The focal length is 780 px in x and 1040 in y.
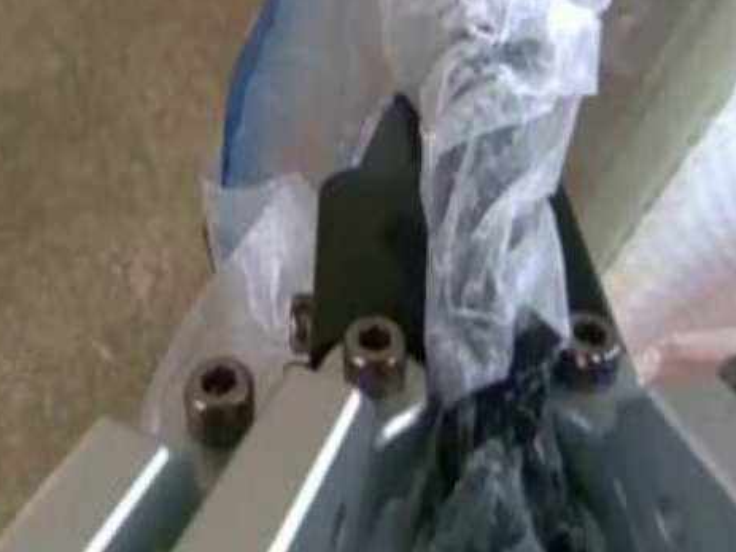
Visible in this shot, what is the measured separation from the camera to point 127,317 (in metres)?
0.457

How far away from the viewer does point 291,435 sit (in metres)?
0.084

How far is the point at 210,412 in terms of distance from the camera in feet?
0.311

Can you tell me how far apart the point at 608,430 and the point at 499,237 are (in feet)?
0.074

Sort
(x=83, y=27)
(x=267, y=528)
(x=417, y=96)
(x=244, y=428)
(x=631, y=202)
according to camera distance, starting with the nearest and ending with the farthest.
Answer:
(x=267, y=528), (x=244, y=428), (x=417, y=96), (x=631, y=202), (x=83, y=27)

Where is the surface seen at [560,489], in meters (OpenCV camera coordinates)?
(0.024, 0.020, 0.100)

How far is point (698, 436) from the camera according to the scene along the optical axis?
0.081 meters

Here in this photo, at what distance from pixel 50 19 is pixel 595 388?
48.4 centimetres

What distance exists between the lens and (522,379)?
102mm

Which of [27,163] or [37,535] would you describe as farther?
[27,163]

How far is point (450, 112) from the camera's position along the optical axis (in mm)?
106

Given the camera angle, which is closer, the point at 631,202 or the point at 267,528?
the point at 267,528

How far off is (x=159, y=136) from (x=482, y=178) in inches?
16.80

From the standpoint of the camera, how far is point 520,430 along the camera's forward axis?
0.331 ft

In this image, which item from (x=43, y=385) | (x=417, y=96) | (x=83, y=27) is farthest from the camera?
(x=83, y=27)

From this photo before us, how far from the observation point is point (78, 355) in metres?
0.441

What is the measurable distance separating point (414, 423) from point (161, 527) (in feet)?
0.105

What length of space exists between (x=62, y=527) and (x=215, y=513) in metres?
0.015

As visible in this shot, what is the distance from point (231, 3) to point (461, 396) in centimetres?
48.9

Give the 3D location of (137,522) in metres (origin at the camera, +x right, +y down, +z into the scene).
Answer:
(-0.023, 0.018, 0.080)

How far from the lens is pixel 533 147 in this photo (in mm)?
106

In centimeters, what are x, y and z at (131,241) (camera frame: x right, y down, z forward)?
(-14.4, -1.7, 47.2)

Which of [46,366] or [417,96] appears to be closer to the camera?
[417,96]
